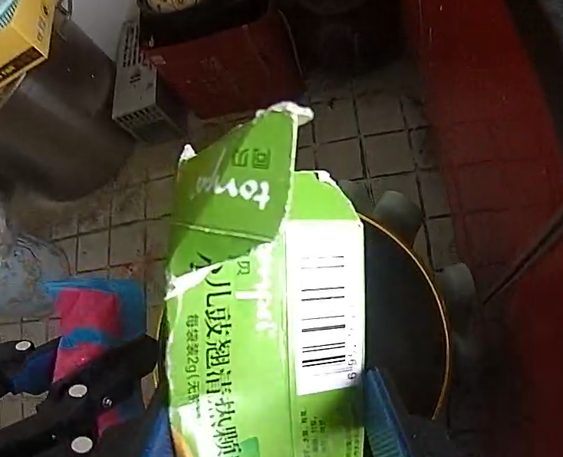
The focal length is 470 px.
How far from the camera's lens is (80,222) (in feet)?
3.50

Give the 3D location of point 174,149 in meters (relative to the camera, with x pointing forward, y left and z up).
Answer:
(1.052, 0.244, 0.184)

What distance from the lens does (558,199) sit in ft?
0.75

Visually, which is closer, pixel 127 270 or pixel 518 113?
pixel 518 113

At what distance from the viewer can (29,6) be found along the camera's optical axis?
646 mm

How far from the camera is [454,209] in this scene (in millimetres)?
736

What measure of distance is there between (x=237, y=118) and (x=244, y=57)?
0.664ft

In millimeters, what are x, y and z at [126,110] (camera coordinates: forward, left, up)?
(939, 324, 254)

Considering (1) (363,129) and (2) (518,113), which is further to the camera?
(1) (363,129)

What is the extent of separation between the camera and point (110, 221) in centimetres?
104.3

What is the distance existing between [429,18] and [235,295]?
0.55 m

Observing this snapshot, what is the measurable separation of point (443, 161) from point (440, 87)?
0.20 meters

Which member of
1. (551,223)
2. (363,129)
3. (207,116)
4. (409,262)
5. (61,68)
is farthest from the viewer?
(207,116)

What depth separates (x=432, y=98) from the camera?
0.69 m

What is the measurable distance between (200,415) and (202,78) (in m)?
0.88

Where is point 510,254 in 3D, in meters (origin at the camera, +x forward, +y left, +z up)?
(0.370, -0.196, -0.019)

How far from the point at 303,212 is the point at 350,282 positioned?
22 millimetres

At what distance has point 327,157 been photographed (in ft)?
3.13

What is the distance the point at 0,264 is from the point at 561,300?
90.2 centimetres

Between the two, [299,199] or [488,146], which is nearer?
[299,199]

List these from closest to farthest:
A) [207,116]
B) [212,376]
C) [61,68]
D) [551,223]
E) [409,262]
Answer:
[212,376]
[551,223]
[409,262]
[61,68]
[207,116]

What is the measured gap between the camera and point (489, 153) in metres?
0.39

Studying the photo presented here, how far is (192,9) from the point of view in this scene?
2.468 ft
